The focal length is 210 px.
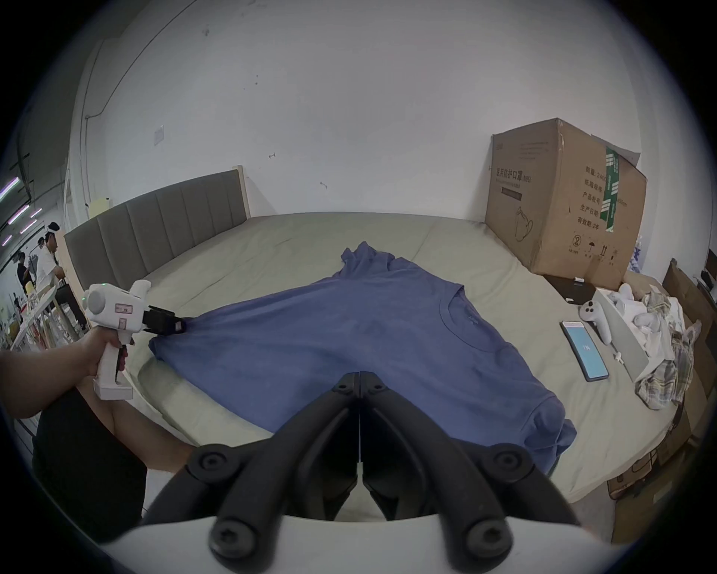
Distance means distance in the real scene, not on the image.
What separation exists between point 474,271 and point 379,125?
0.908 meters

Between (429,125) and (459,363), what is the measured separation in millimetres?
1115

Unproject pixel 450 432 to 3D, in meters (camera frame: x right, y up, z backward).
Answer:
(0.106, -0.165, -0.191)

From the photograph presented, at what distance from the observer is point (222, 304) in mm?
438

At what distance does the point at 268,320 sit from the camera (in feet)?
1.250

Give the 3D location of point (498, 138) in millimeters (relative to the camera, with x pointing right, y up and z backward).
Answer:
(681, 724, -714)

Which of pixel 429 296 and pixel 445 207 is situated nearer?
pixel 429 296

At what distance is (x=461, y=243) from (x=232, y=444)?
2.741 feet

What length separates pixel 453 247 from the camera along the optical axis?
677mm

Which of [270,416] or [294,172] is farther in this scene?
[294,172]

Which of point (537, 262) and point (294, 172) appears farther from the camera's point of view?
point (294, 172)

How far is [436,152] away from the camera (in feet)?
2.988

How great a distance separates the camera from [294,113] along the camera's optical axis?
92.5 cm

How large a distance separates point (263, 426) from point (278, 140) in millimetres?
1395

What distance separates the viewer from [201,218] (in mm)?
918

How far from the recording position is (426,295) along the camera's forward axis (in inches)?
16.94

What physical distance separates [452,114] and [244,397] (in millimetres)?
1323

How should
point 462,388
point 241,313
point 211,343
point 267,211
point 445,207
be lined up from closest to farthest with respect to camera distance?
point 462,388 < point 211,343 < point 241,313 < point 445,207 < point 267,211

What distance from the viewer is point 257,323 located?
1.225 feet

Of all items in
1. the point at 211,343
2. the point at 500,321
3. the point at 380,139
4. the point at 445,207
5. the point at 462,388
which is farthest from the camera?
the point at 445,207

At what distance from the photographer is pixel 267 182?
119.1 cm

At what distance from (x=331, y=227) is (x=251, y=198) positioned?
79.5 centimetres

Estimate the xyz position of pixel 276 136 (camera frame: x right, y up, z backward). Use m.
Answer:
(-0.500, 0.915, -1.019)
